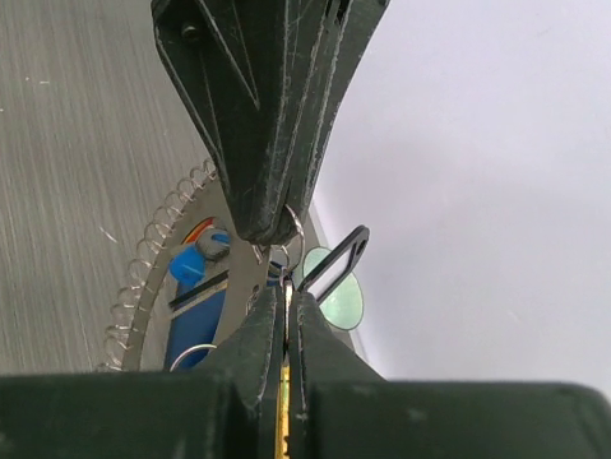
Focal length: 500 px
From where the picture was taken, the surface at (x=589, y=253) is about 54 centimeters away.
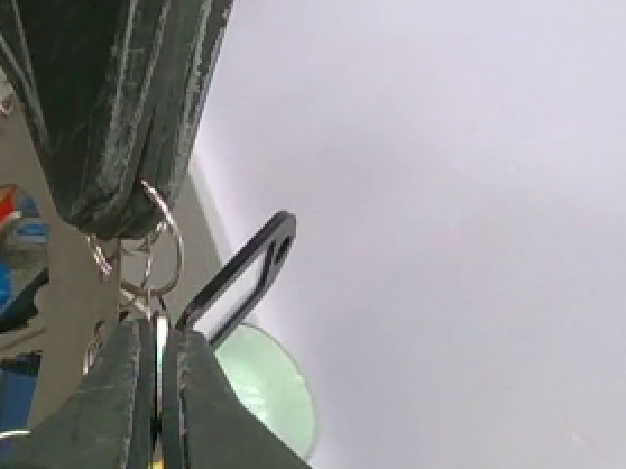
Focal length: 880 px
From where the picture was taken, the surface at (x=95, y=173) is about 14 centimeters away.
